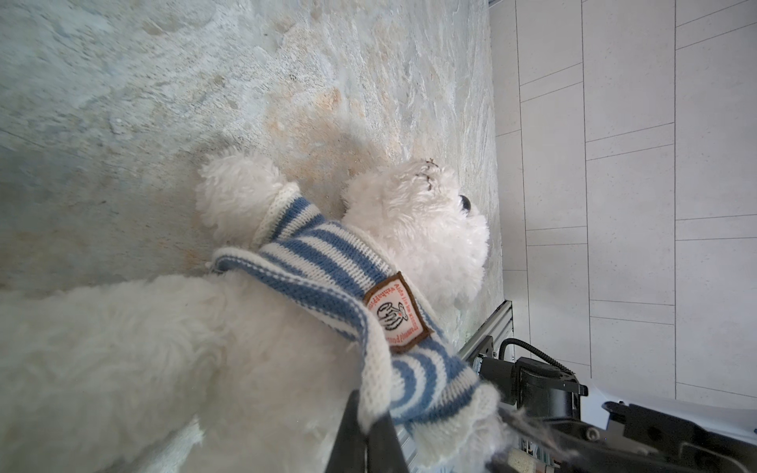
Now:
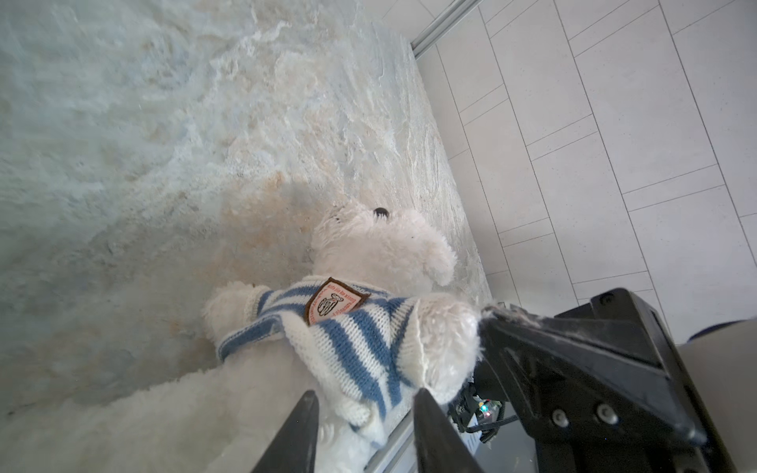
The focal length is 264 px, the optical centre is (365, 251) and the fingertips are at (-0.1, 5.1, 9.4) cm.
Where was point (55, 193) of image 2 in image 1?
[31, 10]
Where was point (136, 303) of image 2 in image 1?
[142, 214]
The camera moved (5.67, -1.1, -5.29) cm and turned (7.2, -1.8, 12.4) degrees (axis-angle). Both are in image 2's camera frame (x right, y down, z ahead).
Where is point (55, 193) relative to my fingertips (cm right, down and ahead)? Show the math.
Same point in image 1: (31, 10)
Lens distortion: small, but non-square pixels can throw off triangulation
Depth ≈ 17.4 cm
Right of the camera = (x − centre x) × depth ÷ focal length = (55 − 365) × 17.4 ÷ 264 = -20.4 cm
Down from the camera = (y − centre y) × depth ÷ focal length = (193 − 251) × 17.4 ÷ 264 = -3.8 cm
Offset = (right, down, depth) − fingertips = (-20.4, -3.8, 17.4) − (-0.1, 5.1, 9.4) = (-20.3, -8.9, 8.0) cm
Between the fingers? no
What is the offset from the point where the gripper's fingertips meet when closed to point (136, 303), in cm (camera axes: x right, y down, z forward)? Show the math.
Same point in image 1: (142, 214)
Lens distortion: small
Corrected for the turn = (142, 214) rotated by (-7.2, 1.8, -12.4) degrees = (156, 294)
Shift in x = 156 − 136 = 20 px
Pixels from centre = 156 − 365 = -209 px
Depth = (focal length × move right − pixels from centre × move ahead) ÷ shift = (264 × 5.67 − (-209) × (-5.29)) ÷ 20 = (1496.88 − 1105.61) ÷ 20 = 391.27 ÷ 20 = 19.6 cm
Right of the camera ≈ -17.0 cm
Down from the camera ≈ 3.5 cm
Offset = (right, down, depth) − fingertips = (-17.0, 3.5, 19.6) − (-0.1, 5.1, 9.4) = (-16.9, -1.6, 10.2) cm
Between the fingers? no
